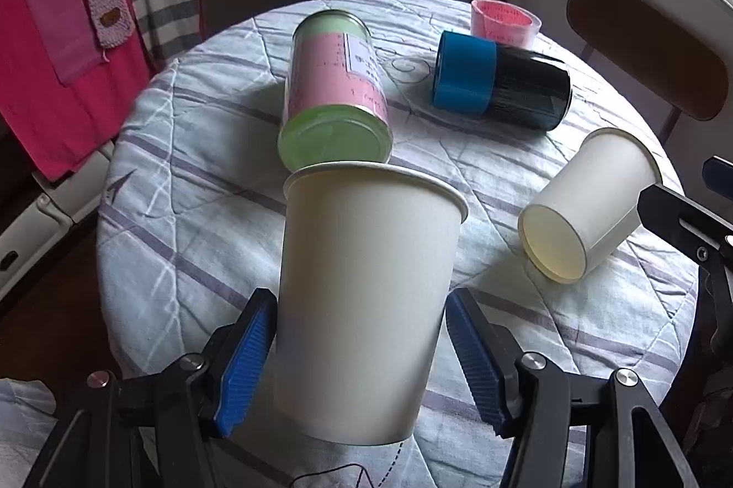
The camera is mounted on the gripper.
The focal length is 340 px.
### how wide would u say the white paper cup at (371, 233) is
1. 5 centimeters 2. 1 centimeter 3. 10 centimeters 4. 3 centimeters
1

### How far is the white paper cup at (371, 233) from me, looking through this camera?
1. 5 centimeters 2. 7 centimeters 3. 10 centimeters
3

